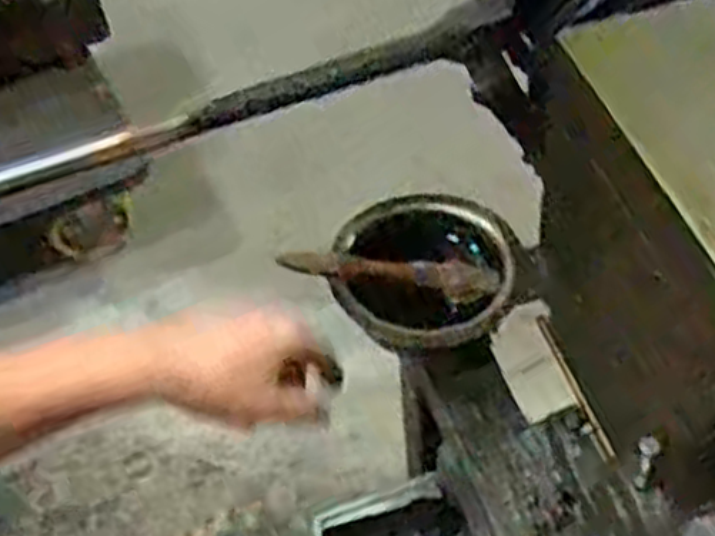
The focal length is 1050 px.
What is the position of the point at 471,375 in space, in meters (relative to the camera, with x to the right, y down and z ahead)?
(0.079, 0.074, 0.719)

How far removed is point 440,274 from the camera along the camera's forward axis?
748 mm

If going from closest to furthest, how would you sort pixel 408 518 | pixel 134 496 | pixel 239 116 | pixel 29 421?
pixel 29 421 < pixel 239 116 < pixel 408 518 < pixel 134 496

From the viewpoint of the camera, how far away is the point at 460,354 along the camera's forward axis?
714mm

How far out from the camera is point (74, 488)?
1.50 meters

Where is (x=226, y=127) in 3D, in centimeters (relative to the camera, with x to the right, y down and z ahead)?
(-7.8, -8.4, 63.6)

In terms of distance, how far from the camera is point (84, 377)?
50.7 centimetres

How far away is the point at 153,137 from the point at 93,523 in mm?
953

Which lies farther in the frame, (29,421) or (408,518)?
(408,518)

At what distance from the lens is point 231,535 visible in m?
1.43

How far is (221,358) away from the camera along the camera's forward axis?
0.54 metres

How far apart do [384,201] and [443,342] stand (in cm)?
10.8

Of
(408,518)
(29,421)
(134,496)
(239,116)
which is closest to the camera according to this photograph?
(29,421)

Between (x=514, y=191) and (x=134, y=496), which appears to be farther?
(x=134, y=496)

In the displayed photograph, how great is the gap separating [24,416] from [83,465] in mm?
1035

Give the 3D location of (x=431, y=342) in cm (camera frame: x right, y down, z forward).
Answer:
(5.1, 5.1, 71.0)

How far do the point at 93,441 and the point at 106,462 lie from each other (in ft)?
0.12

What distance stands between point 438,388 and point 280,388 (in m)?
0.18

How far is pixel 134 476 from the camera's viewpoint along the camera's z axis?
1.51m

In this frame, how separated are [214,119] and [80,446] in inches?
38.10

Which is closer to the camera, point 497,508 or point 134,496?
point 497,508

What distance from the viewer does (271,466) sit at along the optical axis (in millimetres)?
1537

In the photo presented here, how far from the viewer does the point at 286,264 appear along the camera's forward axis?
2.441 ft
